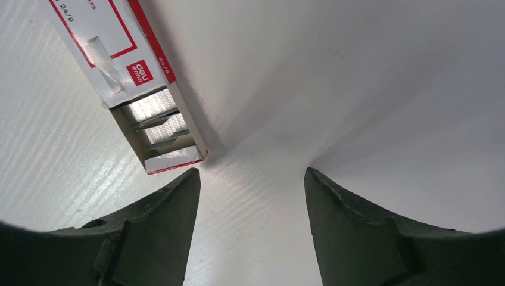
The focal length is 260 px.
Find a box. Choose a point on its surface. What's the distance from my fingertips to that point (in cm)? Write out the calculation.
Where the fingertips would meet: at (251, 172), depth ≈ 14.9 cm
Box: at (104, 29), depth ≈ 11.3 cm
Ahead = object depth - fingertip depth = 11.3 - 14.9 = -3.6 cm
Right of the fingertips ≈ -6.5 cm
Down from the fingertips ≈ -6.8 cm
Total distance = √(ahead² + right² + down²) = √((-3.6)² + (-6.5)² + (-6.8)²) = 10.1 cm
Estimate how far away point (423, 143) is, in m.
0.134
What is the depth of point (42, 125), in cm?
15.5
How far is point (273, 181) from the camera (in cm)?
15.5
